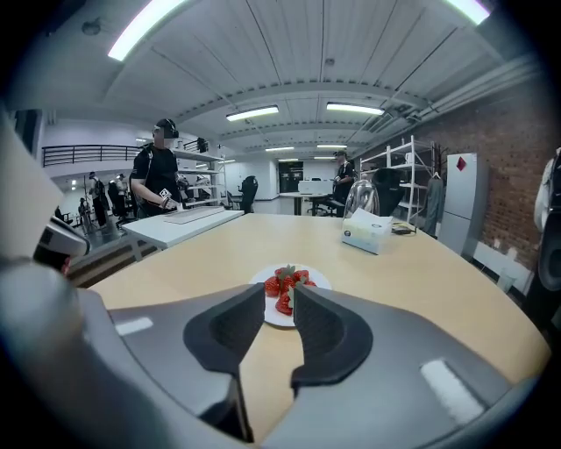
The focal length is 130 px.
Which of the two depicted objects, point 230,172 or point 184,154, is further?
point 230,172

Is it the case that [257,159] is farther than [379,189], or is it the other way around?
[257,159]

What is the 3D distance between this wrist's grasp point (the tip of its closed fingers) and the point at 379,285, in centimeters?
24.4

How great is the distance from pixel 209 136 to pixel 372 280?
518.2 cm

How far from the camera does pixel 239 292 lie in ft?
0.288

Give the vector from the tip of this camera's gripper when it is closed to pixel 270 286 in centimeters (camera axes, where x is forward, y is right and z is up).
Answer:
(10.3, -1.0, -5.7)

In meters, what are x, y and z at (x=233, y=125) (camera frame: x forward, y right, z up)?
(3.415, -1.427, 2.897)

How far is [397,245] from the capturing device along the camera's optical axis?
352 mm

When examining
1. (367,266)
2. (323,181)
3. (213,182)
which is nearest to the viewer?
(367,266)

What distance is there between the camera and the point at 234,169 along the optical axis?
5.027m

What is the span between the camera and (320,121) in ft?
10.921

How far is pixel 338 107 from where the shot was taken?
6.504 ft

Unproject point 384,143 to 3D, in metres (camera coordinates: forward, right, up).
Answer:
(3.306, 3.383, 2.530)

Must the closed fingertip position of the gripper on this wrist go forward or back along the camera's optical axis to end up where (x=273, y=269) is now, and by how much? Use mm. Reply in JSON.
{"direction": "forward", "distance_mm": 169}

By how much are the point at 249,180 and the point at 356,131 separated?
12.472 ft

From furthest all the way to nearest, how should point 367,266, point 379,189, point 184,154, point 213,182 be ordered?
point 213,182, point 184,154, point 379,189, point 367,266

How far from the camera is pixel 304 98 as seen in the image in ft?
7.326

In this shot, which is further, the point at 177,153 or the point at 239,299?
the point at 177,153

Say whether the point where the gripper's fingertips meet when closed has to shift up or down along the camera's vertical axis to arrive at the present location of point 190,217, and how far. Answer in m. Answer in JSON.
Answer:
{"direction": "up", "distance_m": 0.077}

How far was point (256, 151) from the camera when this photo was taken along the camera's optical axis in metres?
4.746

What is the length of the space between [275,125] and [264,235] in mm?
4436

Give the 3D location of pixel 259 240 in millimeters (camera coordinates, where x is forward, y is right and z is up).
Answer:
(454, -75, -69)

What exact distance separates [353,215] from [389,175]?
0.890 m

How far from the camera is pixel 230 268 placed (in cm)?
29.8

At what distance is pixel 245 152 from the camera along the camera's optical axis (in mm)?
4767

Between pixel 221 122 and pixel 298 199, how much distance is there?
10.353 feet

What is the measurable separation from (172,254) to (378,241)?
61.4cm
